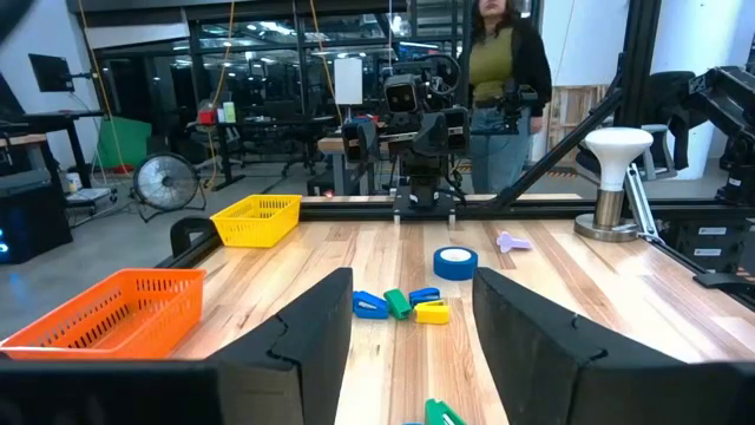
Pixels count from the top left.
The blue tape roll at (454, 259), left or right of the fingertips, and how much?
9.3 cm to the right
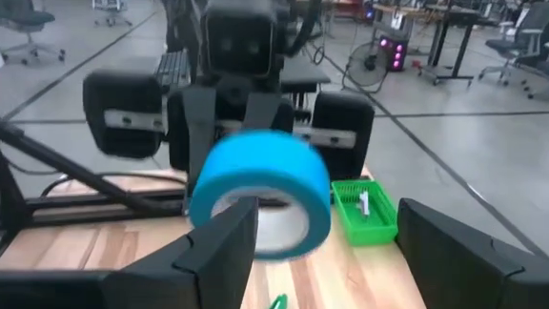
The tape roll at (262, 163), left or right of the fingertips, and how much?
2.4 cm to the left
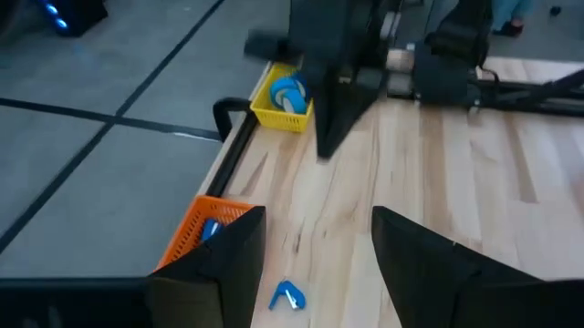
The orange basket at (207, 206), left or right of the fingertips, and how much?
14.0 cm to the left
